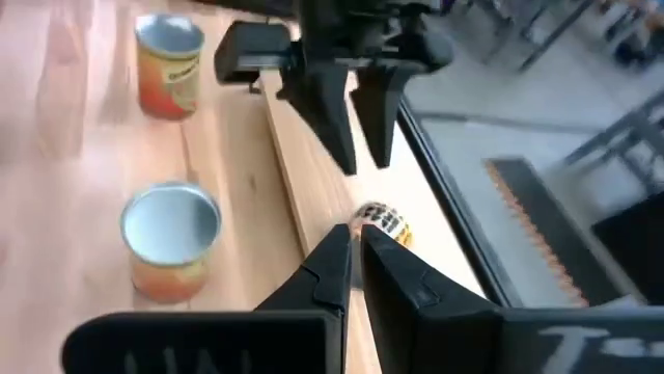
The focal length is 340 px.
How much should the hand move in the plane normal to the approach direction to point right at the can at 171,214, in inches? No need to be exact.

Go 5 inches left and 2 inches down.

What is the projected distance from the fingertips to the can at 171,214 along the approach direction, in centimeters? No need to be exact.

Still 13 centimeters.

